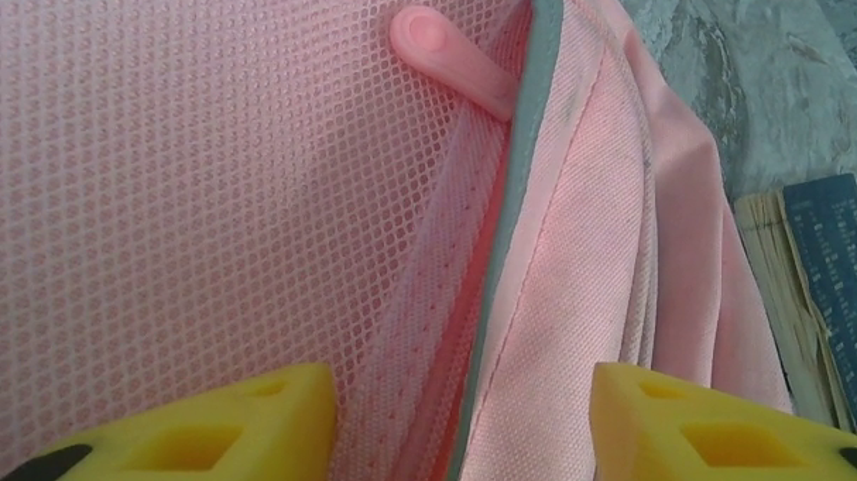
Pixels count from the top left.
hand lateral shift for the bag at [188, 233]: Left 4 cm.
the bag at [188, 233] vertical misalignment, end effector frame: Up 3 cm.
